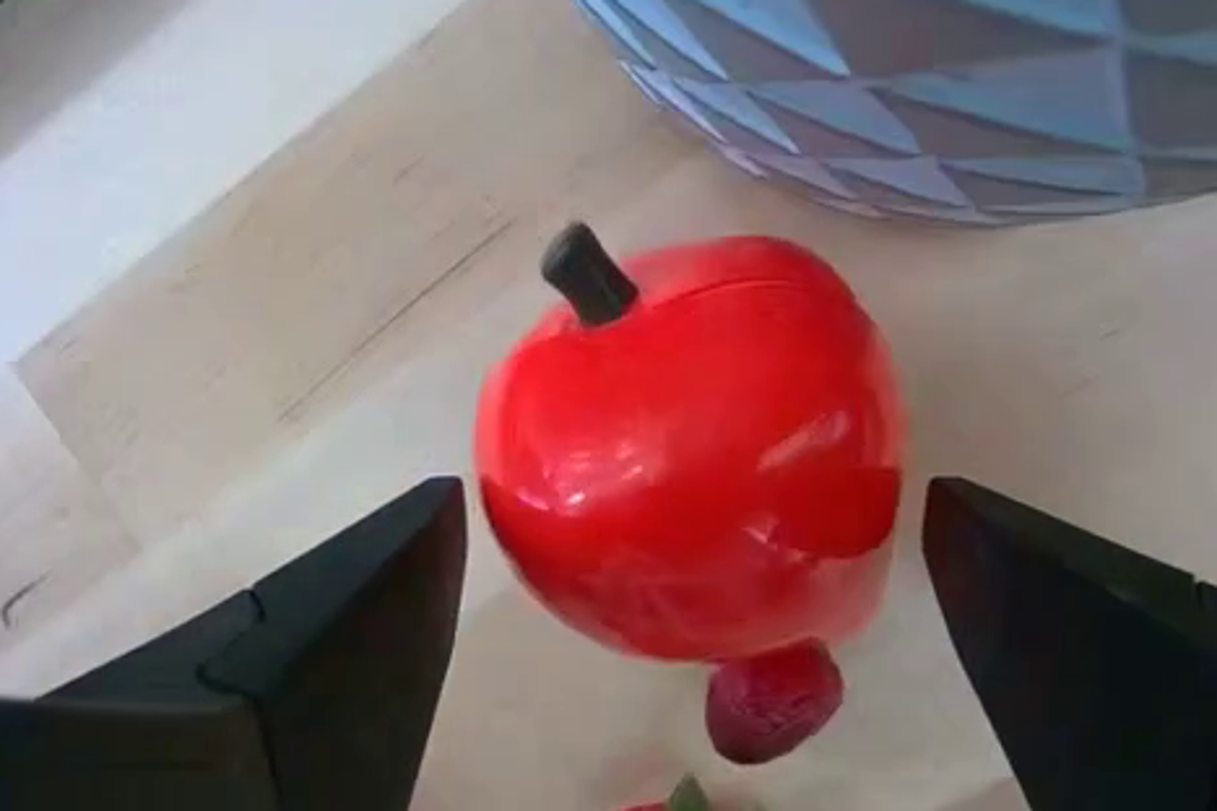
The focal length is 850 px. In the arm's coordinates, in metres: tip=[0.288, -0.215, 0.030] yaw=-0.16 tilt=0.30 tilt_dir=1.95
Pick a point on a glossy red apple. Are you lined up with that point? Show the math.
Glossy red apple: at (690, 482)
Where the gripper would land: (719, 510)
Error right in the image ≈ -0.001 m
Error up in the image ≈ 0.009 m
Image right, in the arm's axes = (cos(yaw), sin(yaw)) = (cos(-0.16), sin(-0.16)) = (0.987, -0.159)
Image up, in the arm's axes = (-sin(yaw), cos(yaw)) = (0.159, 0.987)
Move = error right × image right + error up × image up = -0.001 × (0.987, -0.159) + 0.009 × (0.159, 0.987) = (0.000, 0.009) m
Target = tip + move = (0.288, -0.215) + (0.000, 0.009) = (0.288, -0.206) m
Distance to move = √(0.000² + 0.009²) = 0.009 m
Lined up (within 0.02 m)? 0.009 < 0.02, so yes
